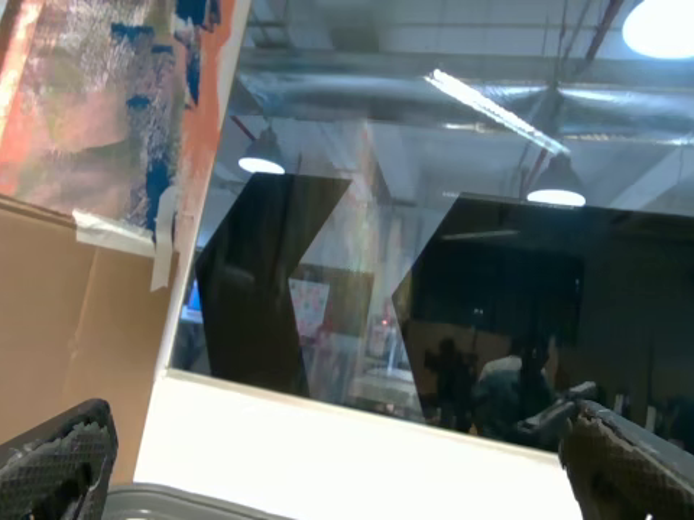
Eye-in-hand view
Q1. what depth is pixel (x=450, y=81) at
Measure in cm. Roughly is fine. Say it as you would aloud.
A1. Eighty-seven centimetres.

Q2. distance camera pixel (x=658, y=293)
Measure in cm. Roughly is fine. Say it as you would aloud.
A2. Seventy-eight centimetres.

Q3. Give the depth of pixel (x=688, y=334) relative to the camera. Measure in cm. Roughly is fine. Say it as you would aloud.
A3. Seventy-seven centimetres.

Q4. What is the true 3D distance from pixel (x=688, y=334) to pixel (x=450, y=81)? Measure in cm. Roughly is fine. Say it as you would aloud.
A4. Fifty-nine centimetres.

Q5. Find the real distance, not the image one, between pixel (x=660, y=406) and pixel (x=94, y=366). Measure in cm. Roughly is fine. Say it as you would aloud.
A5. Ninety centimetres.

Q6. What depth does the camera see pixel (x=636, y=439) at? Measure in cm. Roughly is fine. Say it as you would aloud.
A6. Eight centimetres.

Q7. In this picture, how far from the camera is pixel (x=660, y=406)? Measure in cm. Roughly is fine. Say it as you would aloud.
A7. Seventy-seven centimetres.

